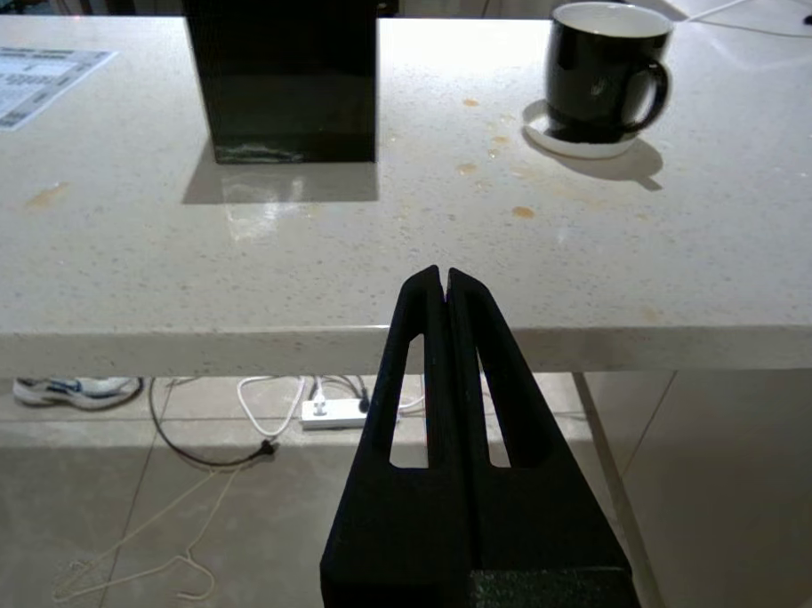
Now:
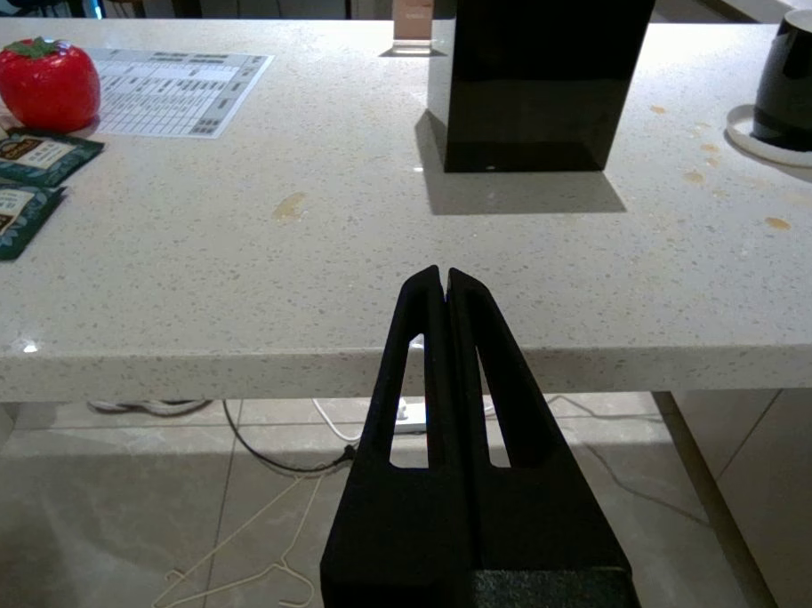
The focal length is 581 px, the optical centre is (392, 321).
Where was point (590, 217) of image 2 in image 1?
[336, 206]
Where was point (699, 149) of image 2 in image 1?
[489, 141]
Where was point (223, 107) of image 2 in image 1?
[39, 101]
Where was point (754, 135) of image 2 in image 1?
[546, 127]
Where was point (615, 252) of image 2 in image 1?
[340, 240]
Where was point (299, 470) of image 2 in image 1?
[215, 464]
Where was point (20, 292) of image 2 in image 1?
out of view
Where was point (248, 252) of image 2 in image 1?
out of view
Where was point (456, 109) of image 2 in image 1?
[209, 103]
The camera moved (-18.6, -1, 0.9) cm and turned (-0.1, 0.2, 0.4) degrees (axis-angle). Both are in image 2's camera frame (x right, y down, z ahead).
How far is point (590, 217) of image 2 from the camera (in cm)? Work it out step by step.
In image 1: (336, 206)
Lens distortion: small
With the camera's turn undone = (336, 206) rotated by (0.1, -0.2, -0.4) degrees = (333, 205)
Parallax in x = 333 - 590 = -257 px
Pixels from centre = 333 - 392 = -59 px
Depth = (focal length * move right - pixels from centre * move ahead) / parallax = (581 * (-18.6) - (-59) * 0.9) / (-257) = (-10806.6 - (-53.1)) / (-257) = -10753.5 / (-257) = 41.8 cm
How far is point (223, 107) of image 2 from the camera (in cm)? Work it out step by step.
In image 1: (39, 101)
Lens distortion: small
With the camera's turn undone = (39, 101) rotated by (0.1, -0.2, -0.4) degrees = (34, 102)
Parallax in x = 34 - 223 = -189 px
Pixels from centre = 34 - 392 = -358 px
Depth = (focal length * move right - pixels from centre * move ahead) / parallax = (581 * (-18.6) - (-358) * 0.9) / (-189) = (-10806.6 - (-322.2)) / (-189) = -10484.4 / (-189) = 55.5 cm
